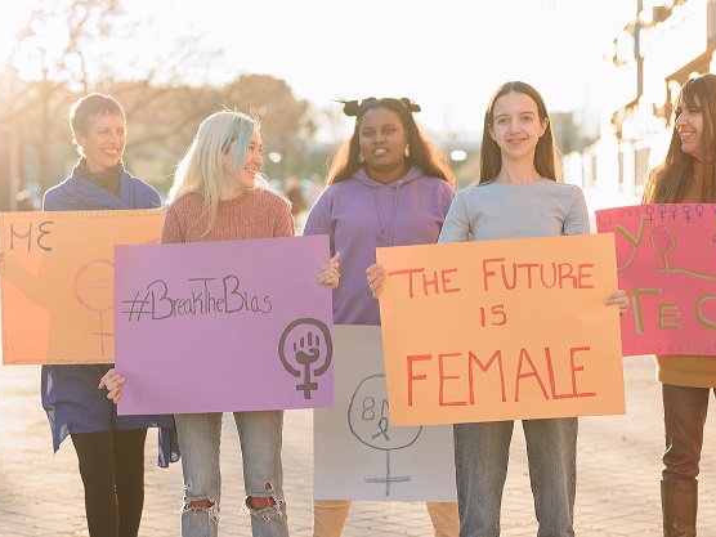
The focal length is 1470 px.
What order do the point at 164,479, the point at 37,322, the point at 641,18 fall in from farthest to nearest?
the point at 641,18 → the point at 164,479 → the point at 37,322

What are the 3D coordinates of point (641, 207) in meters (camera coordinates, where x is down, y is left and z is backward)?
(-0.23, -1.09, -5.60)

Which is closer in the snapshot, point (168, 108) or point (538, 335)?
point (538, 335)

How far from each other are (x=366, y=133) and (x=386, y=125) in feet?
0.30

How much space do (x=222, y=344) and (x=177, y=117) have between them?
43.1 metres

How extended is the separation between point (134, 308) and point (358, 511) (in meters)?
2.23

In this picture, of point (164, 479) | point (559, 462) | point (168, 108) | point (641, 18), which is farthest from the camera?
point (168, 108)

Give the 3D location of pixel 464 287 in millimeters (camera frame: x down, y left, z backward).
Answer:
(69, -379, -5232)

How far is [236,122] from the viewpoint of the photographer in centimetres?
526

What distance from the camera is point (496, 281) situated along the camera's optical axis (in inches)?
205

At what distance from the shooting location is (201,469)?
5.15 meters

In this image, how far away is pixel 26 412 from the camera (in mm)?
10771

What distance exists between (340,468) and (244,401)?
95 centimetres

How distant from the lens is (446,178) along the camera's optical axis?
19.9 feet

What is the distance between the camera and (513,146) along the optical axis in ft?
16.8

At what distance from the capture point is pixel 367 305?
6.00m

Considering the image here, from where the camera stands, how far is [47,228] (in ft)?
19.9

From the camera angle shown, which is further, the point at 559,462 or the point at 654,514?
the point at 654,514

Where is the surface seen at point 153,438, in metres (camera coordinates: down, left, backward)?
(1.12, 1.34, -9.68)

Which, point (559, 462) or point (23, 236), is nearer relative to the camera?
point (559, 462)

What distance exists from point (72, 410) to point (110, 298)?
541 mm

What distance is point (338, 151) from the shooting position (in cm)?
626

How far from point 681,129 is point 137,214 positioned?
220 centimetres
